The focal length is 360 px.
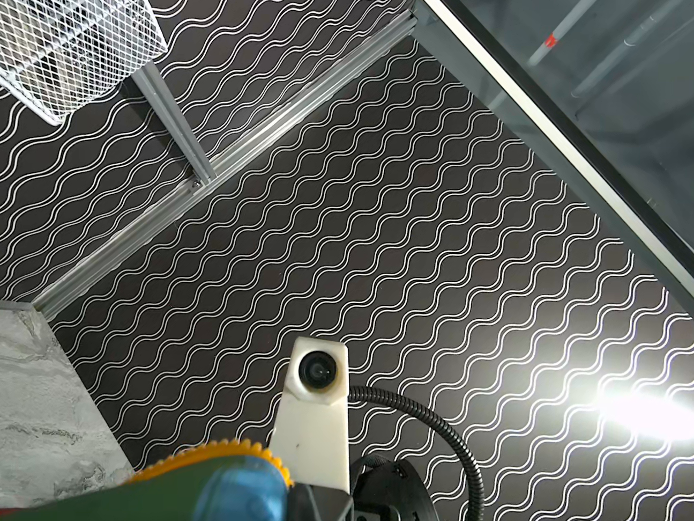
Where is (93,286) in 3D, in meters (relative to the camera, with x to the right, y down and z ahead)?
(-0.455, 0.044, 0.575)

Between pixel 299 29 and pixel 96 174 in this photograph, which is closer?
pixel 96 174

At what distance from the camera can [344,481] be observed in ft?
0.60

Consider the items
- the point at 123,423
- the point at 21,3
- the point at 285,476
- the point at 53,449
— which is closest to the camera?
the point at 285,476

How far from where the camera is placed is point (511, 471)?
614mm

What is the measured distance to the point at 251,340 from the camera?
0.60 m

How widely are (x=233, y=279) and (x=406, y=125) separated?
0.42 m

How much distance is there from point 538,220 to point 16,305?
0.89 metres

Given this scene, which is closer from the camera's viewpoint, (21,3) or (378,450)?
(21,3)

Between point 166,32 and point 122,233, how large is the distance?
0.33 m

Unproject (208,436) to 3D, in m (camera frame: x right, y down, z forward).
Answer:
(-0.235, 0.276, 0.567)

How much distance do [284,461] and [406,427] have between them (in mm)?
477

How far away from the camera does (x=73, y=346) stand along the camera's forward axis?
55.4cm

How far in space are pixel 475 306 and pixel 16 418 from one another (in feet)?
2.26

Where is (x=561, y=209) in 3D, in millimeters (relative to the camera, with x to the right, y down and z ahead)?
(371, -84, 707)

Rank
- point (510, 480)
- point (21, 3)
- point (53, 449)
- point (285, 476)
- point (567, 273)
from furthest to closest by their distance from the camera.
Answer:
1. point (567, 273)
2. point (510, 480)
3. point (53, 449)
4. point (21, 3)
5. point (285, 476)

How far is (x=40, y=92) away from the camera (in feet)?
0.67

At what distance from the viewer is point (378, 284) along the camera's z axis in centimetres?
64.5

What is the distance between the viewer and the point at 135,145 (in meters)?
0.47

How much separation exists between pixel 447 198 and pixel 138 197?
21.28 inches

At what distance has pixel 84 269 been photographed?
0.55 m

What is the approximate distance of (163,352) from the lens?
0.58 metres

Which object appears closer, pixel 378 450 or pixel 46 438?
pixel 46 438
